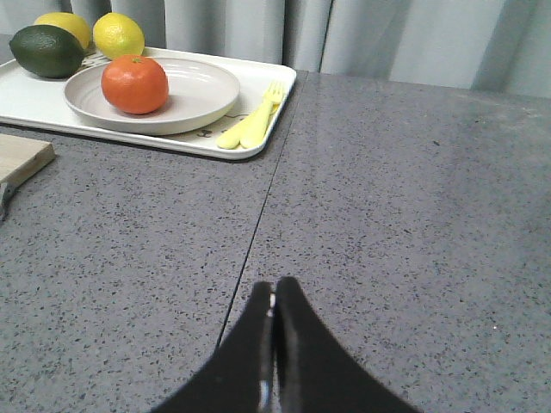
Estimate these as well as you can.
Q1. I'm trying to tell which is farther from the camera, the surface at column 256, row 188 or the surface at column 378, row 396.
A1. the surface at column 256, row 188

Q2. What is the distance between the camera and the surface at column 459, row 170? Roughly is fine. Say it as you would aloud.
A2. forty-five centimetres

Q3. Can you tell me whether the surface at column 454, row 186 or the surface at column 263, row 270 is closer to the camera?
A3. the surface at column 263, row 270

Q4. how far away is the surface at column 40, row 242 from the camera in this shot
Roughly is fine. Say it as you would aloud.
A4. thirty-two centimetres

